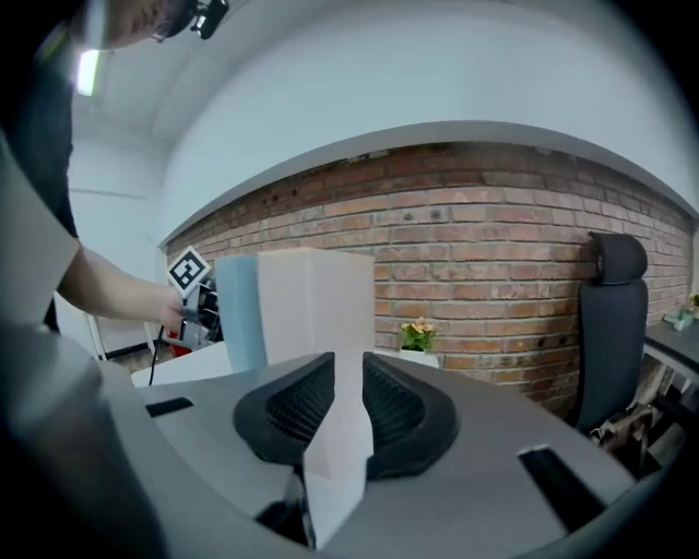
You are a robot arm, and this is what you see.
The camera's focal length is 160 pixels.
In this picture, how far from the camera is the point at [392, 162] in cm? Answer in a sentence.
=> The distance from the camera to the point at [392, 162] is 48.9 cm.
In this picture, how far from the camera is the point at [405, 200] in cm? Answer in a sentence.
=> The distance from the camera to the point at [405, 200] is 48.7 cm.
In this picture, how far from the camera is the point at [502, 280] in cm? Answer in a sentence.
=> The distance from the camera to the point at [502, 280] is 38.9 cm.
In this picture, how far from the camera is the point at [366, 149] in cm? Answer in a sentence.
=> The distance from the camera to the point at [366, 149] is 45.5 cm.
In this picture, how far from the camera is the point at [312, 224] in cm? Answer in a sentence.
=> The distance from the camera to the point at [312, 224] is 62.0 cm.
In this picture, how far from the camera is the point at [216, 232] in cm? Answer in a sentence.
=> The distance from the camera to the point at [216, 232] is 91.3 cm.
